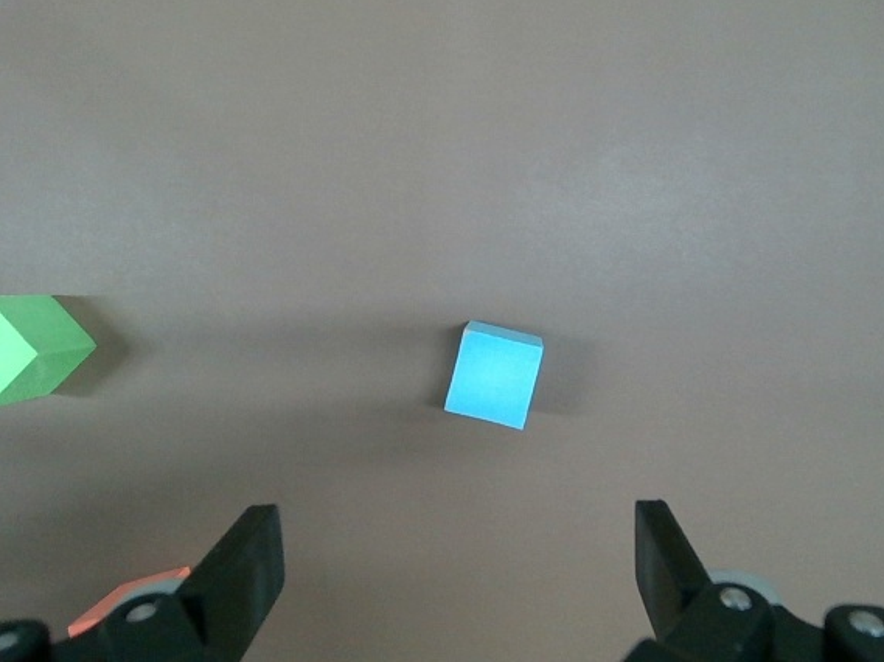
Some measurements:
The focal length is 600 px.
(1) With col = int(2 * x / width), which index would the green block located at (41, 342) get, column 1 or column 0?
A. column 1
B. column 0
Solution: B. column 0
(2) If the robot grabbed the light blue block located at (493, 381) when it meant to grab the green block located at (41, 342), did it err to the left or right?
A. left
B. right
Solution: B. right
